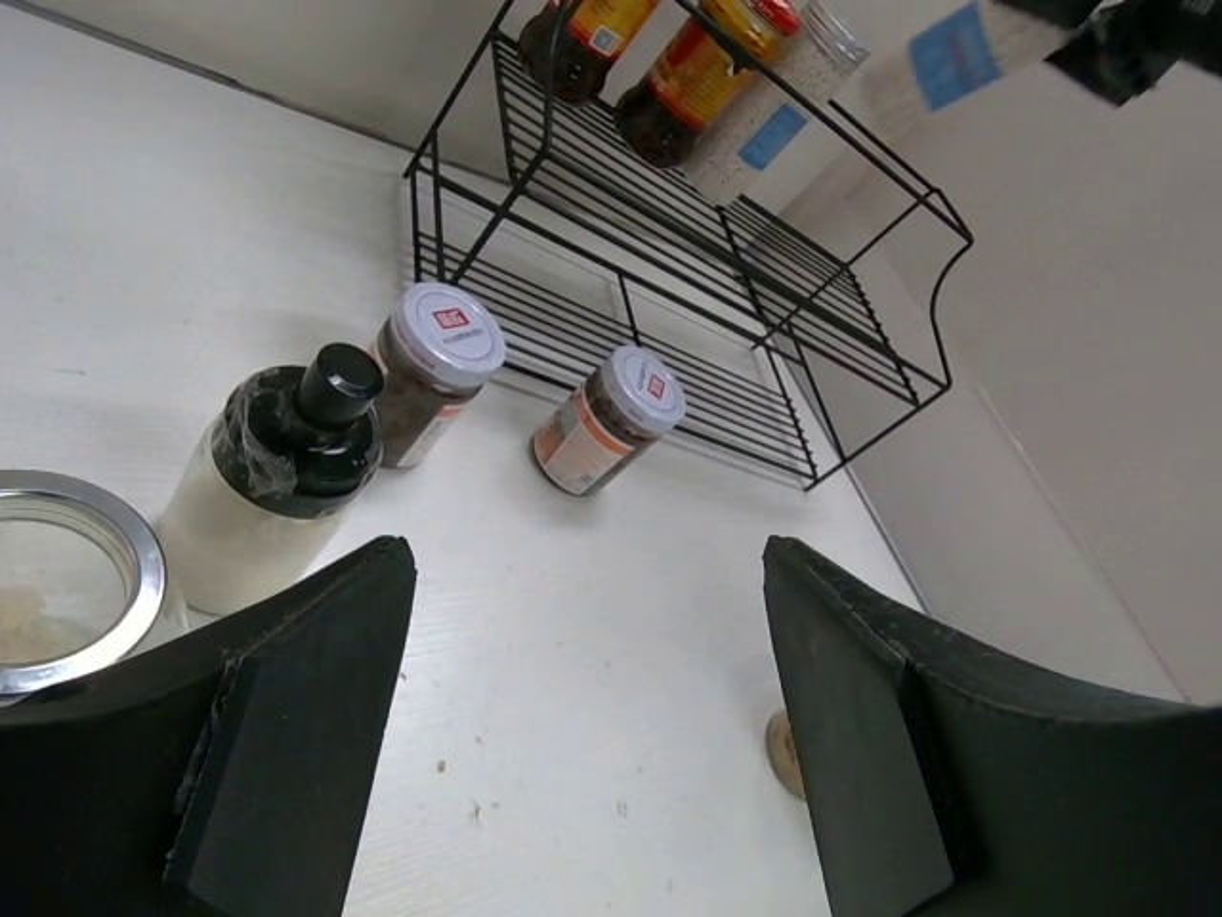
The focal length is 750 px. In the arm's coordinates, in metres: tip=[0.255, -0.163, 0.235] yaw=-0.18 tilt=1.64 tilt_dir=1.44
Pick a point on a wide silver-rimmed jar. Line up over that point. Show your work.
Wide silver-rimmed jar: at (86, 593)
Where the gripper would land: (242, 848)
Gap right in the picture ≈ -0.083 m
Gap up in the picture ≈ 0.030 m
Picture right, in the arm's axes = (cos(yaw), sin(yaw)) = (cos(-0.18), sin(-0.18)) = (0.984, -0.179)
Picture up, in the arm's axes = (-sin(yaw), cos(yaw)) = (0.179, 0.984)
Move = gap right · picture right + gap up · picture up = -0.083 · (0.984, -0.179) + 0.030 · (0.179, 0.984) = (-0.076, 0.044) m
Goal = tip + move = (0.255, -0.163) + (-0.076, 0.044) = (0.179, -0.119) m
Distance to move = √((-0.076)² + 0.044²) = 0.088 m
Lined up before the move (within 0.02 m)? 0.088 ≥ 0.02, so no
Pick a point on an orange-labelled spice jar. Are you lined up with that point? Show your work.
Orange-labelled spice jar: at (631, 402)
Where the gripper would land: (242, 848)
Gap right in the picture ≈ 0.119 m
Gap up in the picture ≈ 0.252 m
Picture right, in the arm's axes = (cos(yaw), sin(yaw)) = (cos(-0.18), sin(-0.18)) = (0.984, -0.179)
Picture up, in the arm's axes = (-sin(yaw), cos(yaw)) = (0.179, 0.984)
Move = gap right · picture right + gap up · picture up = 0.119 · (0.984, -0.179) + 0.252 · (0.179, 0.984) = (0.162, 0.227) m
Goal = tip + move = (0.255, -0.163) + (0.162, 0.227) = (0.417, 0.064) m
Distance to move = √(0.162² + 0.227²) = 0.279 m
Lined up (within 0.02 m)? 0.279 ≥ 0.02, so no
